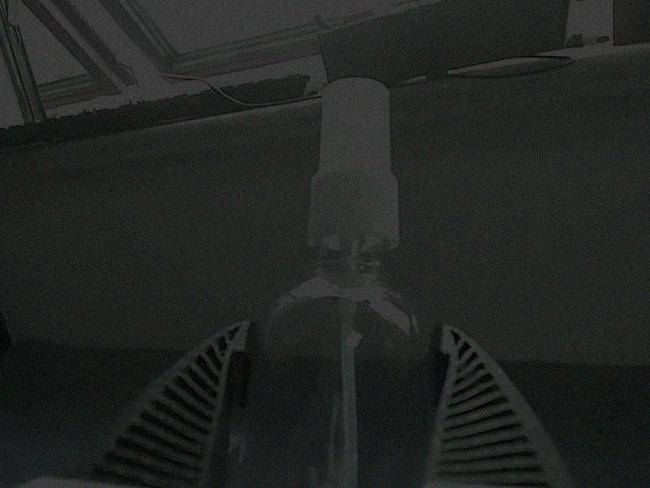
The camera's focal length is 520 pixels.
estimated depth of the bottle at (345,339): 120 mm
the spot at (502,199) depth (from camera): 433 mm
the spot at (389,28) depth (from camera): 393 mm
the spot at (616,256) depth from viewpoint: 418 mm
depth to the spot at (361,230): 132 mm
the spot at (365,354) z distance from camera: 119 mm
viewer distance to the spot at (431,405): 127 mm
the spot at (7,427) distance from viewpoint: 538 mm
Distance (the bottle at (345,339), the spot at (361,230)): 29 mm
